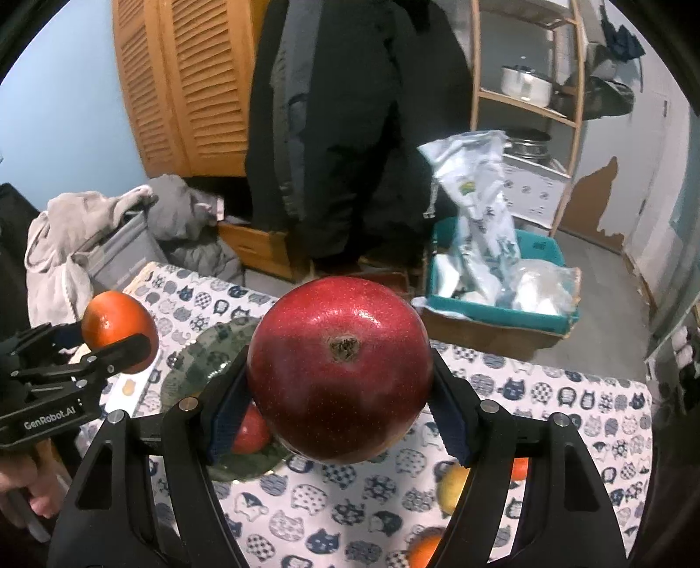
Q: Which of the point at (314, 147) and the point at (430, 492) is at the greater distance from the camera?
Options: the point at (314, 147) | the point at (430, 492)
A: the point at (314, 147)
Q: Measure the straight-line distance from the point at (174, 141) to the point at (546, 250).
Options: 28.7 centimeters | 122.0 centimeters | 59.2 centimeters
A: 122.0 centimeters
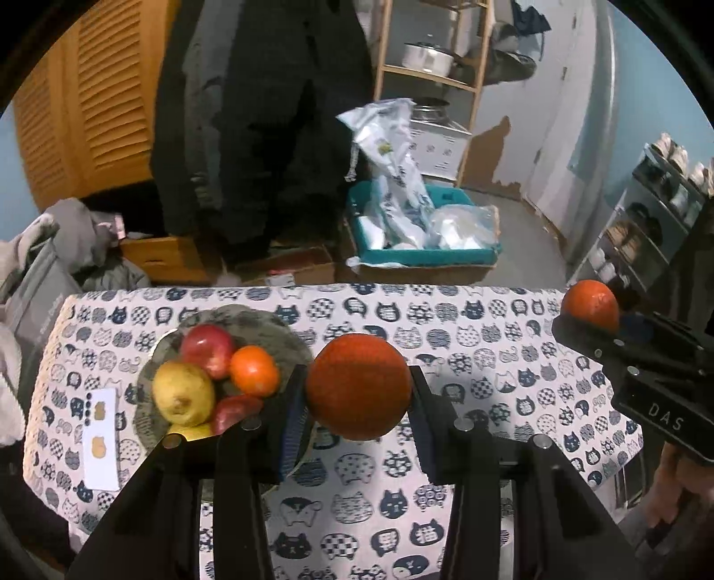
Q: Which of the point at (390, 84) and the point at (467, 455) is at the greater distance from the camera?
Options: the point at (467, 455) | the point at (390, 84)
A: the point at (390, 84)
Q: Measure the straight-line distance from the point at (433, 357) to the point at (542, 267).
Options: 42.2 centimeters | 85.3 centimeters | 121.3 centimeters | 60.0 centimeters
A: 121.3 centimeters
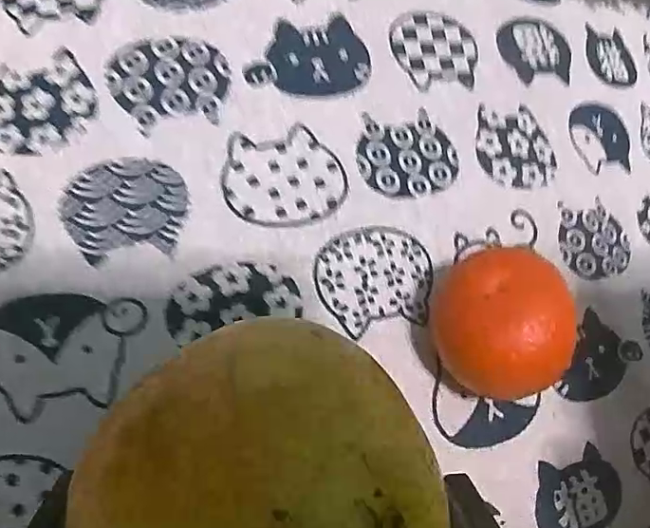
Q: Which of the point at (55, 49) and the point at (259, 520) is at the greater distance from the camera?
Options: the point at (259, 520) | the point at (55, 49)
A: the point at (55, 49)
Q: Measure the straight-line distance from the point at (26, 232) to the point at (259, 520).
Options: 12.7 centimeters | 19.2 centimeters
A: 12.7 centimeters
